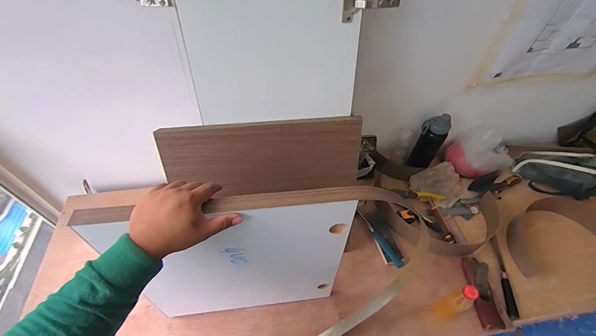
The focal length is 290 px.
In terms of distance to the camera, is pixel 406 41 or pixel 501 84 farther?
pixel 501 84

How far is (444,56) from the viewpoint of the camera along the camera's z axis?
788 millimetres

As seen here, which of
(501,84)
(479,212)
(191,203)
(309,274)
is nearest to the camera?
(191,203)

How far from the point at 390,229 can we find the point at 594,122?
2.924ft

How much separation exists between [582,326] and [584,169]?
91.7 cm

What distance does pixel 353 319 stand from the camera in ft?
2.341

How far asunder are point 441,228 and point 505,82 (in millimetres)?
493

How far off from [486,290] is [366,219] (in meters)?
0.372

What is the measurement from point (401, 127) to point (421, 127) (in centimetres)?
6.4

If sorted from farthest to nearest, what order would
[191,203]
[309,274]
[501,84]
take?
[501,84] > [309,274] > [191,203]

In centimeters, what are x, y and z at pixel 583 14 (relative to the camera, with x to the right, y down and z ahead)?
(73.0, -39.4, 73.1)

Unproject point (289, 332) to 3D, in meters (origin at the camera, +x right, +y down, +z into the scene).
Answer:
(-0.023, 0.430, 0.745)

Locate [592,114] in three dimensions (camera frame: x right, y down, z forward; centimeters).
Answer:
(112.2, -20.3, 108.9)

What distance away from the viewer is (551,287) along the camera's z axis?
2.711 feet

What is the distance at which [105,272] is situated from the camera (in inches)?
13.66

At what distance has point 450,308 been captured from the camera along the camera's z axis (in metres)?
0.704

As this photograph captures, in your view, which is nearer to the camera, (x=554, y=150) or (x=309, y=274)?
(x=309, y=274)

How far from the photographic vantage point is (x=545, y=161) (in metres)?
1.030

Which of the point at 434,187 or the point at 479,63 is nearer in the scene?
the point at 479,63

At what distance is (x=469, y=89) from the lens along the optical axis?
2.918 feet

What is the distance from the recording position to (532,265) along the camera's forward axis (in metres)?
0.873

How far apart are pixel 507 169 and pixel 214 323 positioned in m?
1.131

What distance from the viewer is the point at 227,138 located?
629 millimetres
